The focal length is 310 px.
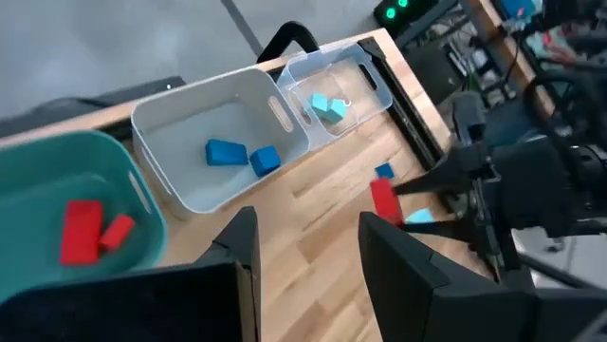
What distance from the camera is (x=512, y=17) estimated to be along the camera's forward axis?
1339 millimetres

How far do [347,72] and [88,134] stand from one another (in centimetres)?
47.9

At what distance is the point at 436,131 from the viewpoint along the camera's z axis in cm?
75.4

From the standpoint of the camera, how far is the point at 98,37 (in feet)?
4.01

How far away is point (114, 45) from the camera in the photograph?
4.088 feet

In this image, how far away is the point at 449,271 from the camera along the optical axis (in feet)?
0.22

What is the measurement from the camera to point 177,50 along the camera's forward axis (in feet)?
4.57

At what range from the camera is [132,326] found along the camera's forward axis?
0.137 ft

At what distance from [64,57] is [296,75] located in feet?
3.61

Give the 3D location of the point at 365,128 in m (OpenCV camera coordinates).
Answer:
(0.121, -0.091, 0.621)

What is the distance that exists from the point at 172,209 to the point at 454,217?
0.58 metres

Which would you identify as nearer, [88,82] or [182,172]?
[182,172]

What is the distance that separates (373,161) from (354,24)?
6.313 feet

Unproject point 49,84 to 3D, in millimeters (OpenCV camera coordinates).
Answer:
(-910, -319, 1081)

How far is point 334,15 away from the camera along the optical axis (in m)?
2.11

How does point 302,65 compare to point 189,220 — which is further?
point 302,65

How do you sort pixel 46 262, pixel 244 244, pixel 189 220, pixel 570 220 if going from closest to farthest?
pixel 244 244 < pixel 570 220 < pixel 46 262 < pixel 189 220

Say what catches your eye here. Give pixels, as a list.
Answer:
- clear bin (375, 80)
